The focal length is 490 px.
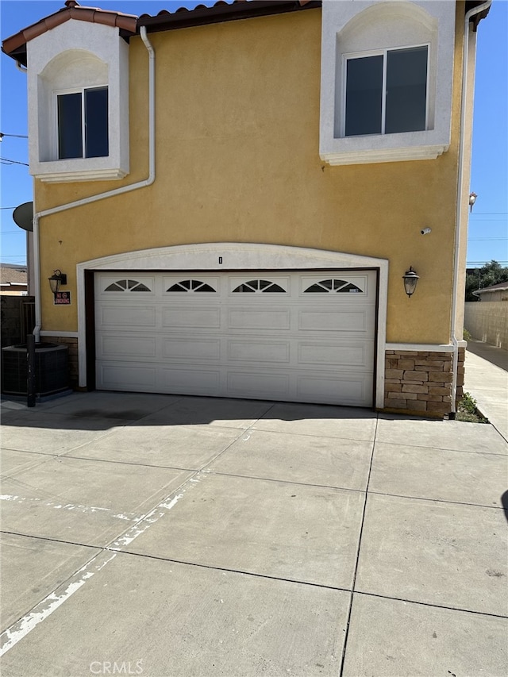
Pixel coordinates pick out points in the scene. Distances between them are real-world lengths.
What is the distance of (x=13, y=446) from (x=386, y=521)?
4.56 m

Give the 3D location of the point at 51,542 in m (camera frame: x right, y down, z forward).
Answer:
(-1.54, 1.55, 3.70)

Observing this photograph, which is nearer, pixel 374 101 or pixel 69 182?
pixel 374 101

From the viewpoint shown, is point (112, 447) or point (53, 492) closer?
point (53, 492)

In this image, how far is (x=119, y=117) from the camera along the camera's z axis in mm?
8406

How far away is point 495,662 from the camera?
98.8 inches

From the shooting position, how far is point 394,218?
7430 millimetres

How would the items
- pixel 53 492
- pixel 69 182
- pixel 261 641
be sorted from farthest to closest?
pixel 69 182 > pixel 53 492 > pixel 261 641

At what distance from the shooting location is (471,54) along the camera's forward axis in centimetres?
754

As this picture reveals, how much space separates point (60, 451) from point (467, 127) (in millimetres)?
7619

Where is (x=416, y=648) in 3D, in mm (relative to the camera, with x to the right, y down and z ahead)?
(868, 1655, 2602)

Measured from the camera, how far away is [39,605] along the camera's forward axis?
294cm

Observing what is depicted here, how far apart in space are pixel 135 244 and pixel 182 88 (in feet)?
9.13

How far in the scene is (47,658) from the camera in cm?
252

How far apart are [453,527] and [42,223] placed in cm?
870

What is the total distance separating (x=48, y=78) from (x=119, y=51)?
169 centimetres

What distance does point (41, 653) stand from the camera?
255 cm

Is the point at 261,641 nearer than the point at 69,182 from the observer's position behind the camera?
Yes

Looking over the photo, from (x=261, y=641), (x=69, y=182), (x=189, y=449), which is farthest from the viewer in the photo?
(x=69, y=182)

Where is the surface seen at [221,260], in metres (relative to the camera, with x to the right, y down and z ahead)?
(-0.56, -1.33, 8.34)

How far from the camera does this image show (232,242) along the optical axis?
8.19m

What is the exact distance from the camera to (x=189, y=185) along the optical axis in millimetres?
8359

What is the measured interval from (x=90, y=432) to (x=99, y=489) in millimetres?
2055
